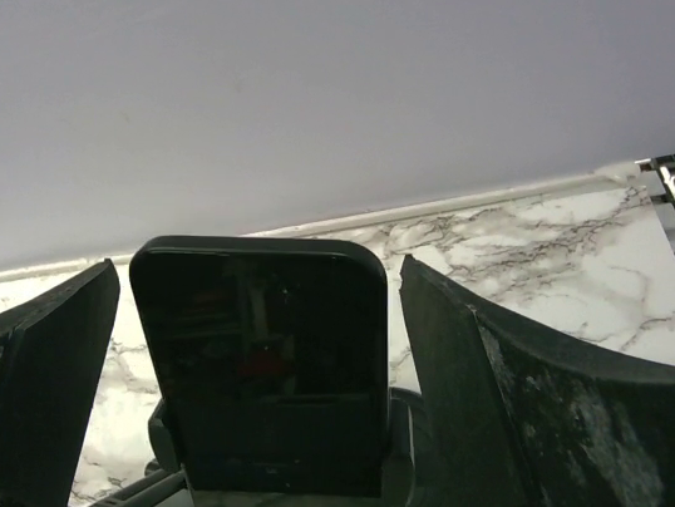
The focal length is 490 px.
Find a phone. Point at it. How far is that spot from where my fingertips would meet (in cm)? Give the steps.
Where the fingertips would meet: at (257, 273), depth ≈ 14.9 cm
Phone: at (265, 330), depth ≈ 12.5 cm
Forward = object depth − fingertip depth = 12.5 − 14.9 = -2.4 cm
Right of the fingertips ≈ 0.3 cm
Down from the fingertips ≈ 1.1 cm
Straight-line distance = √(forward² + right² + down²) = √((-2.4)² + 0.3² + 1.1²) = 2.7 cm
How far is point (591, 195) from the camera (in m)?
0.38
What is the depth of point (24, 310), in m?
0.11
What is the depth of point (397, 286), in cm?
39.4
